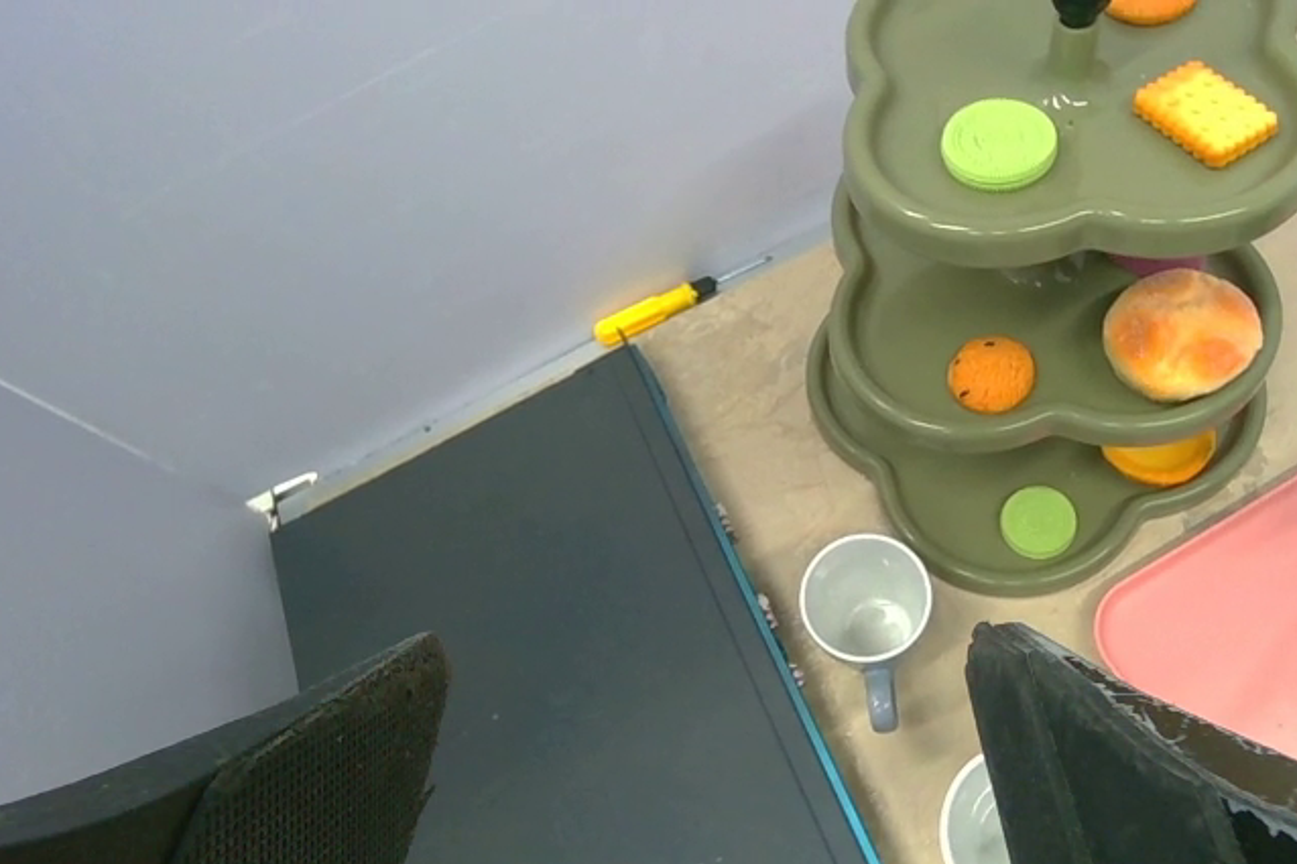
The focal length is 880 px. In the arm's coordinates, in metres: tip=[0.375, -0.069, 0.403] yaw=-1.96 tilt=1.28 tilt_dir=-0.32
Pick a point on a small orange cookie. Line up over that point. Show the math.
Small orange cookie: at (991, 377)
Going straight down, the gripper lands at: (901, 829)
Gap right in the image: about 0.068 m
Gap up in the image: about 0.193 m
Image right, in the arm's axes = (cos(yaw), sin(yaw)) = (cos(-1.96), sin(-1.96)) = (-0.379, -0.925)
Image up, in the arm's axes = (-sin(yaw), cos(yaw)) = (0.925, -0.379)
Move = gap right * image right + gap up * image up = 0.068 * (-0.379, -0.925) + 0.193 * (0.925, -0.379) = (0.153, -0.136) m
New position = tip + move = (0.375, -0.069) + (0.153, -0.136) = (0.528, -0.205) m
Length of the move = sqrt(0.153^2 + (-0.136)^2) = 0.205 m
Lined up before moving (within 0.02 m)? 0.205 >= 0.02, so no
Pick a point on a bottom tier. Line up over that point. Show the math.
Bottom tier: at (942, 488)
Going straight down, the gripper lands at: (901, 829)
Gap right in the image: about 0.040 m
Gap up in the image: about 0.201 m
Image right, in the arm's axes = (cos(yaw), sin(yaw)) = (cos(-1.96), sin(-1.96)) = (-0.379, -0.925)
Image up, in the arm's axes = (-sin(yaw), cos(yaw)) = (0.925, -0.379)
Move = gap right * image right + gap up * image up = 0.040 * (-0.379, -0.925) + 0.201 * (0.925, -0.379) = (0.171, -0.113) m
New position = tip + move = (0.375, -0.069) + (0.171, -0.113) = (0.546, -0.182) m
Length of the move = sqrt(0.171^2 + (-0.113)^2) = 0.205 m
Lined up before moving (within 0.02 m)? 0.205 >= 0.02, so no
